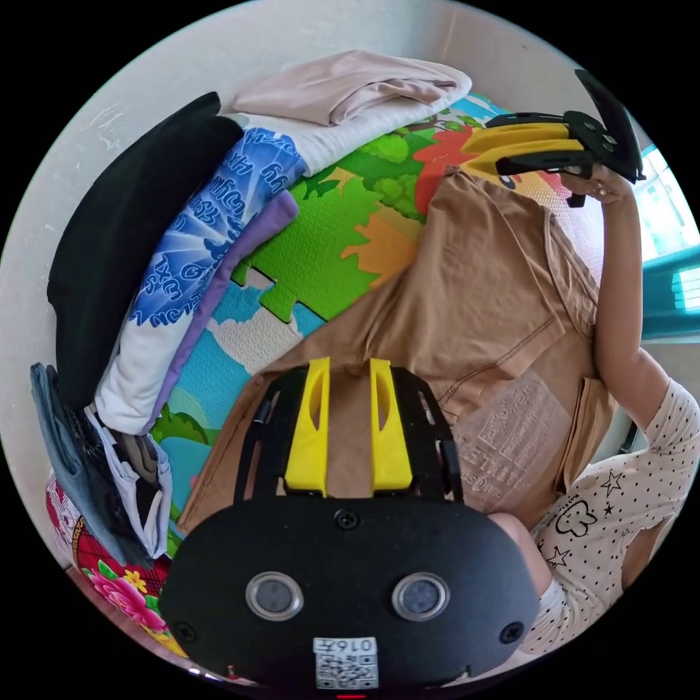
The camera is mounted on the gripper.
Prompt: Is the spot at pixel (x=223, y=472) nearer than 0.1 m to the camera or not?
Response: No.

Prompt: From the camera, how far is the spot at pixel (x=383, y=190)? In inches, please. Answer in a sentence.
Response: From the lens, the spot at pixel (x=383, y=190) is about 8.4 in away.

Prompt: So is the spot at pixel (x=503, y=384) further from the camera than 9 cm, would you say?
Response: Yes.

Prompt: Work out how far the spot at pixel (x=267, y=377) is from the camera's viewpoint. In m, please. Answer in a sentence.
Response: The distance from the camera to the spot at pixel (x=267, y=377) is 0.223 m.

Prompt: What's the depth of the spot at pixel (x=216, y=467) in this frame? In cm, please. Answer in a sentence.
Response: In camera coordinates, the spot at pixel (x=216, y=467) has a depth of 23.1 cm.

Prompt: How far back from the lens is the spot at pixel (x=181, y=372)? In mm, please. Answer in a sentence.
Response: The spot at pixel (x=181, y=372) sits 231 mm from the camera.

